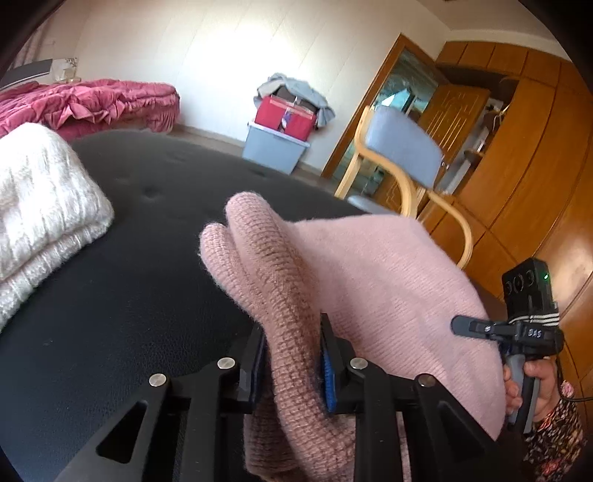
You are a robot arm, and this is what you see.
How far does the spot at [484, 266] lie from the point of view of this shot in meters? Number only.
1.03
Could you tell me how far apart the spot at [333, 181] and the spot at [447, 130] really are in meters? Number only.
1.52
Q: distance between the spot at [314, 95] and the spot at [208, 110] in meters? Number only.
1.11
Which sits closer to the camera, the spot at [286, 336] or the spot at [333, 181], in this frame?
spot at [286, 336]
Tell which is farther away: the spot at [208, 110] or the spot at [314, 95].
spot at [208, 110]
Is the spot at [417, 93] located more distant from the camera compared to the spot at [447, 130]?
Yes
